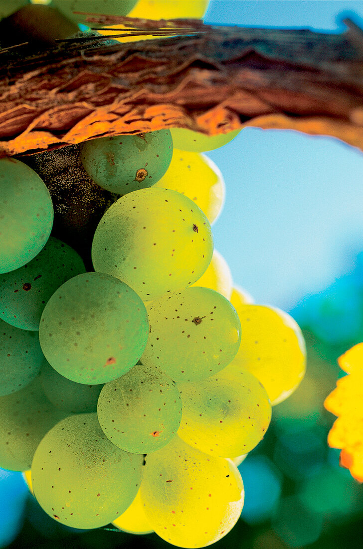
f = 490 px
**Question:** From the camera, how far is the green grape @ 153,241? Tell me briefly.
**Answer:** 2.4 in or so.

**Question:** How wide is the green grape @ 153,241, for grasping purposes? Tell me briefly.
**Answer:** 0.6 in wide.

